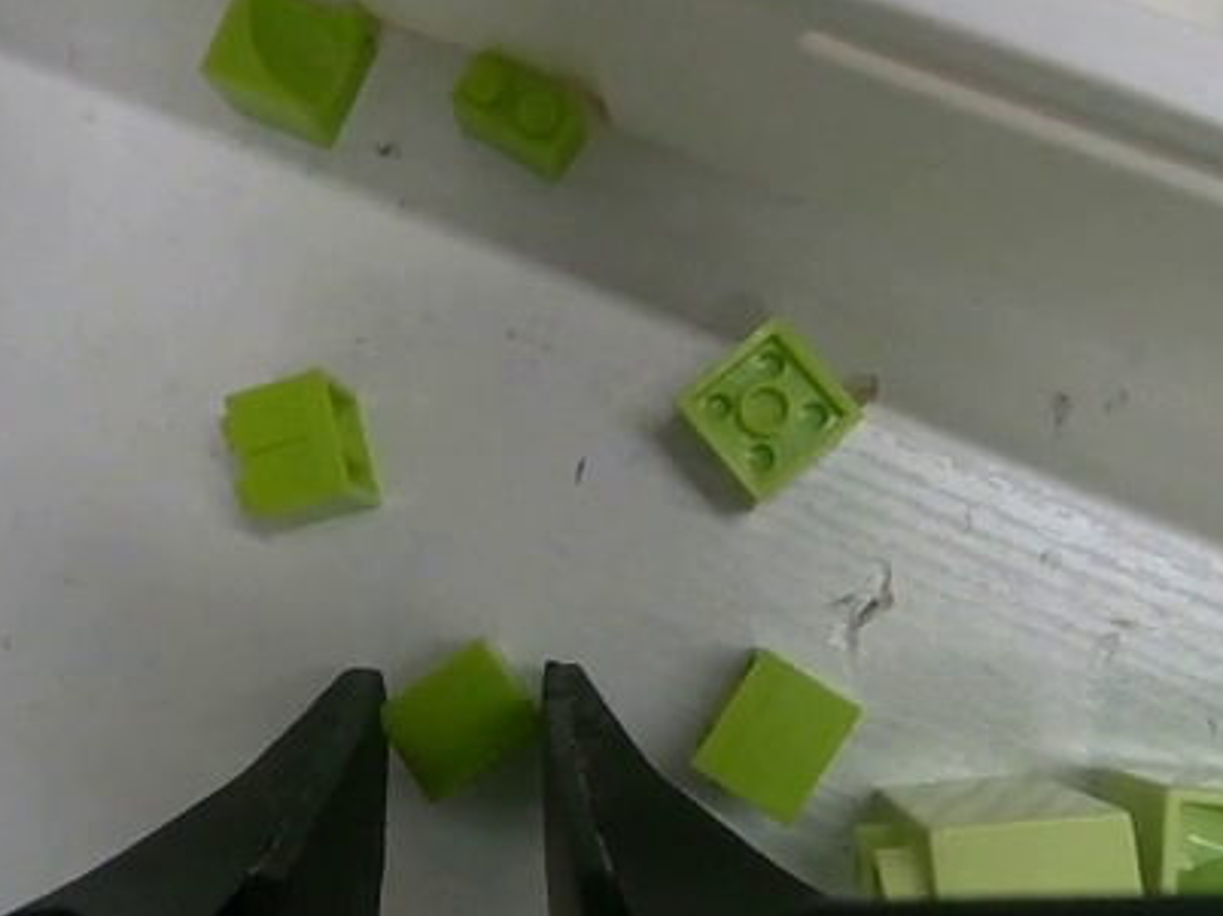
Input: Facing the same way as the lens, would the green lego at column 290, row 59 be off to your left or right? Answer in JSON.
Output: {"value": "left"}
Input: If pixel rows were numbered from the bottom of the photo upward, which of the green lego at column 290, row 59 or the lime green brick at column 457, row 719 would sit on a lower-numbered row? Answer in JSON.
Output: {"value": "the lime green brick"}
